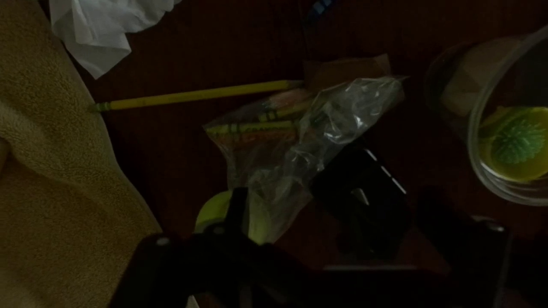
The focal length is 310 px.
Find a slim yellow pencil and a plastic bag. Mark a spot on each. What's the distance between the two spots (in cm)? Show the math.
Slim yellow pencil: at (282, 84), depth ≈ 24.8 cm
Plastic bag: at (282, 136), depth ≈ 22.6 cm
Difference in the image plane ≈ 4.2 cm
Depth difference = 24.8 - 22.6 = 2.2 cm
Total distance = √(difference in the image plane² + depth difference²) = √(4.2² + 2.2²) = 4.7 cm
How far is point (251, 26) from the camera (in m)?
0.233
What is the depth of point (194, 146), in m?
0.274
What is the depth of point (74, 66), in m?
0.245
